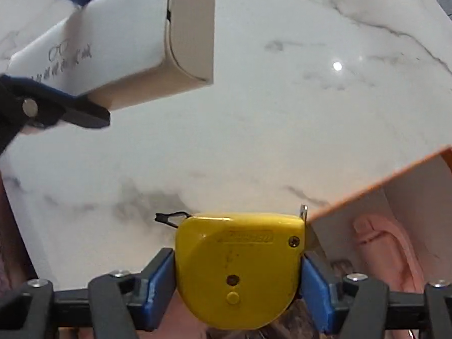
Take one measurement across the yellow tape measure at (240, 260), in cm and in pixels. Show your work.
Physical size ≈ 4.4 cm
Endpoints: (240, 213), (240, 330)
Apparent size = 330 - 213 = 117 px
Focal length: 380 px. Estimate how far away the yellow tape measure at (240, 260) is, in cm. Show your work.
Depth = focal length * physical size / apparent size = 380 * 4.4 / 117 = 14.3 cm
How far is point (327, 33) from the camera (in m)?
0.41
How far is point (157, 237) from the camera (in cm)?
33.1
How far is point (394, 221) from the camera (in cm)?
31.5
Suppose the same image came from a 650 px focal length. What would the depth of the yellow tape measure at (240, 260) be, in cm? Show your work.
Depth = focal length * physical size / apparent size = 650 * 4.4 / 117 = 24.4 cm
